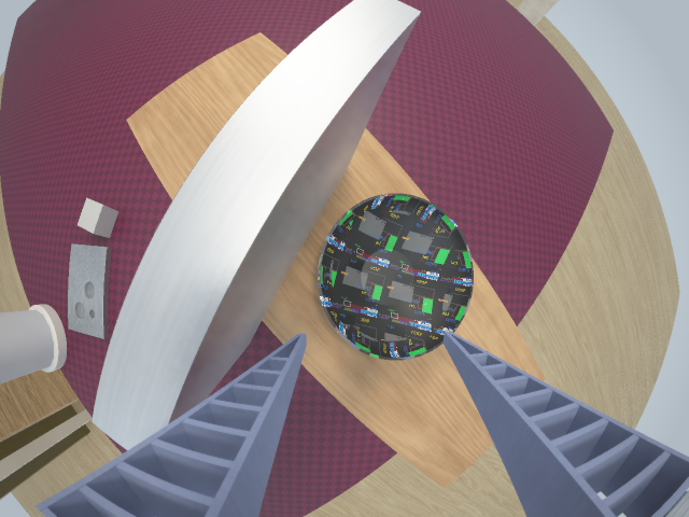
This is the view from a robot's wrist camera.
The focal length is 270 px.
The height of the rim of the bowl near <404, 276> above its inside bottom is 4.4cm.
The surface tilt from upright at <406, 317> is 53°.
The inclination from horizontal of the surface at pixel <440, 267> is 41°.
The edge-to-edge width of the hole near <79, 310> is 2.0cm.
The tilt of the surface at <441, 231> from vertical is 38°.
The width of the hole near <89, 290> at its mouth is 2.0cm.
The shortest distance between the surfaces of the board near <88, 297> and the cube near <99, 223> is 1.1cm.
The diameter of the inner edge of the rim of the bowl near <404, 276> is 14.4cm.
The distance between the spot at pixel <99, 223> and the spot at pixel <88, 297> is 8.9cm.
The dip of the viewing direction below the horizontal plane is 80°.
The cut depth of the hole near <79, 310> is 0.4cm.
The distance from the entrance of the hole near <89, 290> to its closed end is 0.6cm.
